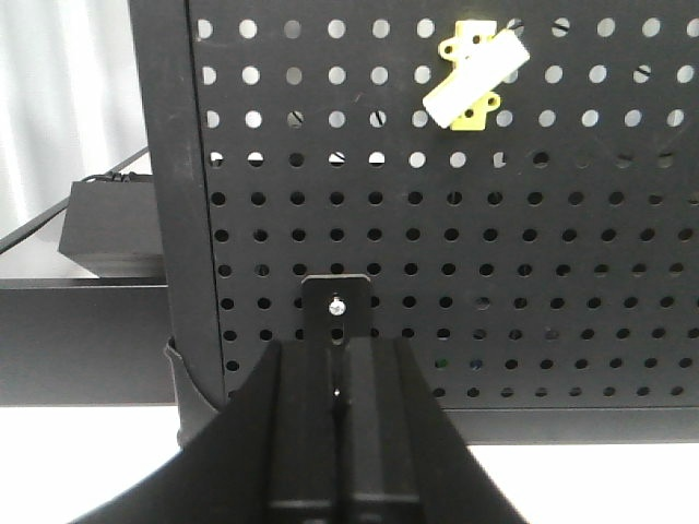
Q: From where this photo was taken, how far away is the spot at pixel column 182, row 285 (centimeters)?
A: 22.9 cm
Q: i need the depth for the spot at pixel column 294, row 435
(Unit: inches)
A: 3.1 in
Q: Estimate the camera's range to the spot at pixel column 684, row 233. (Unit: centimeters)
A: 22.2 cm
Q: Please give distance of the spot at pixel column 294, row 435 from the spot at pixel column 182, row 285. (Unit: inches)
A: 6.4 in
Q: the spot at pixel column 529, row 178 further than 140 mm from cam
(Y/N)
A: Y
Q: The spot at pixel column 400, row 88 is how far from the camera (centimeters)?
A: 19.9 cm
